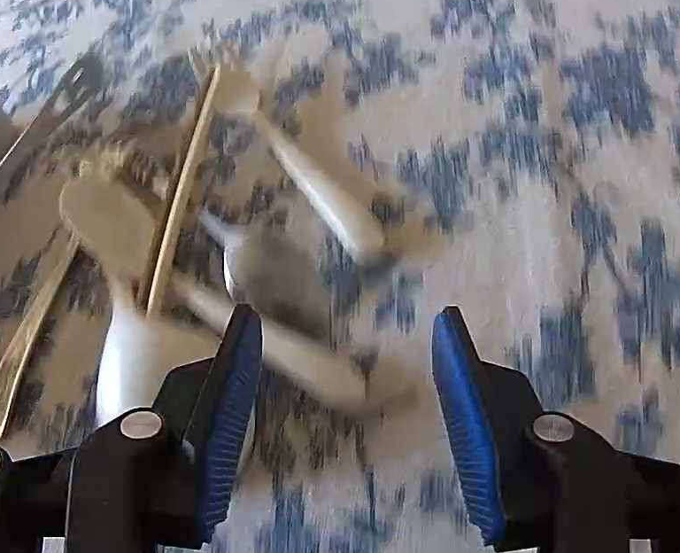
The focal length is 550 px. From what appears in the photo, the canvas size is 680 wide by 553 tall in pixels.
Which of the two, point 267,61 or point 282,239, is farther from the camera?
point 267,61

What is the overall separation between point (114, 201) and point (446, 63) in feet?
0.556

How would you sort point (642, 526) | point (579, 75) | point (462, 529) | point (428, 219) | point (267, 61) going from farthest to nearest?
point (267, 61), point (579, 75), point (428, 219), point (462, 529), point (642, 526)

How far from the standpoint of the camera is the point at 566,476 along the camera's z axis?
0.071m

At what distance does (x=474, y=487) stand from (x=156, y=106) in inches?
10.14

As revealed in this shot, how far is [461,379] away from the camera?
0.101 meters

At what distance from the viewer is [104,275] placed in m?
0.220

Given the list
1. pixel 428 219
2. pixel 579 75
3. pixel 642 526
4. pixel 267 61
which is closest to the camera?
pixel 642 526

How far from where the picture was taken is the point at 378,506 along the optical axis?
15.7cm

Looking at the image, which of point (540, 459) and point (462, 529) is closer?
point (540, 459)

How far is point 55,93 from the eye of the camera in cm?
30.3

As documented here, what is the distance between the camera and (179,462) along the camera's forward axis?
0.262 ft

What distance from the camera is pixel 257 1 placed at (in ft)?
1.016

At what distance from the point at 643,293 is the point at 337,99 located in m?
0.161

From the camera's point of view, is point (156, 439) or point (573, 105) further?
point (573, 105)

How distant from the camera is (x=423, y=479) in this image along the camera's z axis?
0.159 m

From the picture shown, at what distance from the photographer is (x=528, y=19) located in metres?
0.257

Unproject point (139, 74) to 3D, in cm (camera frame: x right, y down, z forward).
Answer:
(-12.0, -11.6, 29.2)

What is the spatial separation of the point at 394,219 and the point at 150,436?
0.145 meters

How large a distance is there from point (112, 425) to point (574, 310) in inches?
5.91

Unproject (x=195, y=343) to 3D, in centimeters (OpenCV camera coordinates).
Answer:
(-4.8, 2.3, 17.8)

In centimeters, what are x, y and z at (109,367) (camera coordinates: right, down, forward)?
(-7.7, 3.2, 17.0)

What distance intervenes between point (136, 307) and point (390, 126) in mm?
132
